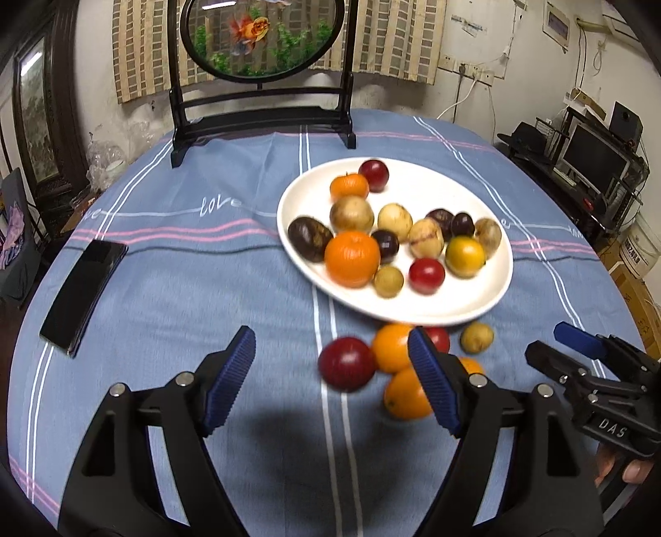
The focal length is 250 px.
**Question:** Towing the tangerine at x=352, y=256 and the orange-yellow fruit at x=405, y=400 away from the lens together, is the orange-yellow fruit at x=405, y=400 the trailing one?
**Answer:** Yes.

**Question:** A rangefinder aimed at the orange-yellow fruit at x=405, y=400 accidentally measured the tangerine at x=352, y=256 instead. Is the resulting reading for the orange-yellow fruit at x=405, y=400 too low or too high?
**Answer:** Too high.

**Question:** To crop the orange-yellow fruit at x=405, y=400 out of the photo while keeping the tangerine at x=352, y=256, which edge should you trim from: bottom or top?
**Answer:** Bottom.

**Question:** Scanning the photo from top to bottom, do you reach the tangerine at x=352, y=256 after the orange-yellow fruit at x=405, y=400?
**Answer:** No.

